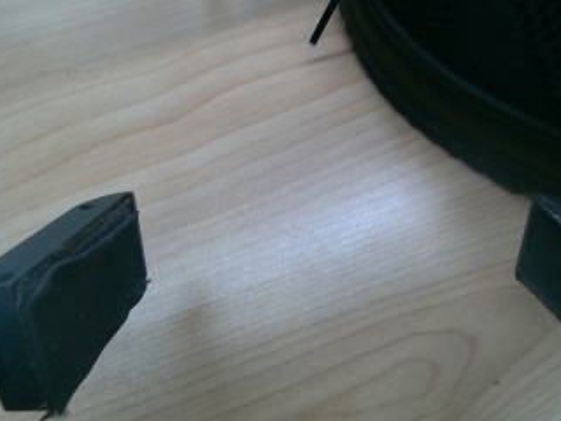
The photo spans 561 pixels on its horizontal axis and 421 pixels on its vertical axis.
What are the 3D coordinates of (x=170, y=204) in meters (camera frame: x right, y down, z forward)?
(-0.037, -0.002, 0.130)

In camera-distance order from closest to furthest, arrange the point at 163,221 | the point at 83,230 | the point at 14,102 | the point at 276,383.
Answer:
1. the point at 83,230
2. the point at 276,383
3. the point at 163,221
4. the point at 14,102

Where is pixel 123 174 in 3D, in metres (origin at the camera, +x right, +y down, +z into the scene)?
(-0.054, -0.013, 0.136)

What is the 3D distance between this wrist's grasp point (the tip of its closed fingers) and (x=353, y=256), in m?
0.012

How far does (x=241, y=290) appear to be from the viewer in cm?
11.7

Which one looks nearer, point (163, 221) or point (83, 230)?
point (83, 230)

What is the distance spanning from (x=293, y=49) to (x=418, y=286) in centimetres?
10.6

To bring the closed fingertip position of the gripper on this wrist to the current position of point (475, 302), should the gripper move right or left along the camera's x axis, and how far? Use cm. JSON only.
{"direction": "right", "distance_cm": 4.2}

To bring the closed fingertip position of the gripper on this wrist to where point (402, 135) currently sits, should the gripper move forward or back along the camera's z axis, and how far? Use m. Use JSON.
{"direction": "forward", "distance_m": 0.025}

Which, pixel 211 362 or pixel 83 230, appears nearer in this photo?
pixel 83 230

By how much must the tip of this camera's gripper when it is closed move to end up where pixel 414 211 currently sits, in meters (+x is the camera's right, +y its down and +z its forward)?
(0.027, -0.007, 0.012)

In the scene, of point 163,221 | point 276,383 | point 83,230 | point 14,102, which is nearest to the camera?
point 83,230

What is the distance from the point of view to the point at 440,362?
105 millimetres

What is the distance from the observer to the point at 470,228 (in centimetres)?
12.1

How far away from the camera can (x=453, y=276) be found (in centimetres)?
11.5

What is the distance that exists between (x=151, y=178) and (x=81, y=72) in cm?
6.0

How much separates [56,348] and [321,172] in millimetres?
93

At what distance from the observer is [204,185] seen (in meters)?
0.133

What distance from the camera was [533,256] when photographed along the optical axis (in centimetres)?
7.9

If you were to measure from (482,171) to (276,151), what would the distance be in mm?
73

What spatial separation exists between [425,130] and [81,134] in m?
0.126

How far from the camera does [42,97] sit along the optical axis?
152 millimetres

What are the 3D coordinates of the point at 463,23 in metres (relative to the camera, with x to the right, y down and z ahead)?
(0.055, -0.056, 0.109)

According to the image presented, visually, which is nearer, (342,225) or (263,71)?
(342,225)

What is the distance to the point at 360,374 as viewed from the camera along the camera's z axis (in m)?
0.105

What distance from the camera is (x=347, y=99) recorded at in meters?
0.146

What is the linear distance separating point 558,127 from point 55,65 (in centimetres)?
18.1
